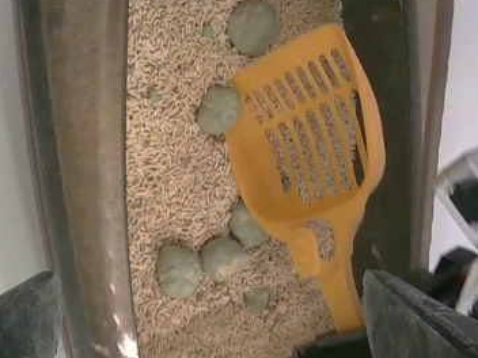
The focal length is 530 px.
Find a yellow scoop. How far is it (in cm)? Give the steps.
Location: (310, 122)
Endpoints: (279, 49), (361, 327)
Span in the image = √((361 - 279)² + (327 - 49)²) = 290 px
Real span ≈ 17.3 cm
Depth = focal length · real span / span in the image = 530 · 17.3 / 290 = 31.6 cm
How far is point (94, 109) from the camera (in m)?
0.225
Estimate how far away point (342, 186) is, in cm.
31.1
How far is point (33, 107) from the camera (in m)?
0.242
